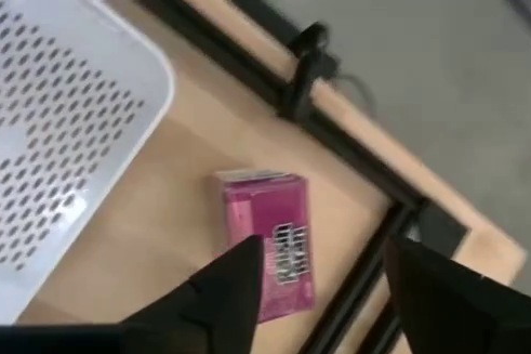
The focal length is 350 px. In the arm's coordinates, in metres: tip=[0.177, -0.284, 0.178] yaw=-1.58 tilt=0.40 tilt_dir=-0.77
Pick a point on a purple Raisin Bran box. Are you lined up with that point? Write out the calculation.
Purple Raisin Bran box: at (265, 194)
Where the gripper would land: (283, 222)
Gap right in the image: about -0.009 m
Gap up in the image: about 0.015 m
Image right, in the arm's axes = (cos(yaw), sin(yaw)) = (cos(-1.58), sin(-1.58)) = (-0.009, -1.000)
Image up, in the arm's axes = (-sin(yaw), cos(yaw)) = (1.000, -0.009)
Move = gap right * image right + gap up * image up = -0.009 * (-0.009, -1.000) + 0.015 * (1.000, -0.009) = (0.015, 0.009) m
New position = tip + move = (0.177, -0.284) + (0.015, 0.009) = (0.192, -0.275) m
Distance to move = sqrt(0.015^2 + 0.009^2) = 0.017 m
Lined up (within 0.02 m)? 0.017 < 0.02, so yes
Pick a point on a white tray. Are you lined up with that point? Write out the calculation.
White tray: at (64, 77)
Where the gripper would land: (283, 222)
Gap right in the image: about -0.128 m
Gap up in the image: about 0.089 m
Image right, in the arm's axes = (cos(yaw), sin(yaw)) = (cos(-1.58), sin(-1.58)) = (-0.009, -1.000)
Image up, in the arm's axes = (-sin(yaw), cos(yaw)) = (1.000, -0.009)
Move = gap right * image right + gap up * image up = -0.128 * (-0.009, -1.000) + 0.089 * (1.000, -0.009) = (0.090, 0.127) m
New position = tip + move = (0.177, -0.284) + (0.090, 0.127) = (0.267, -0.157) m
Distance to move = sqrt(0.090^2 + 0.127^2) = 0.156 m
Lined up (within 0.02 m)? 0.156 >= 0.02, so no
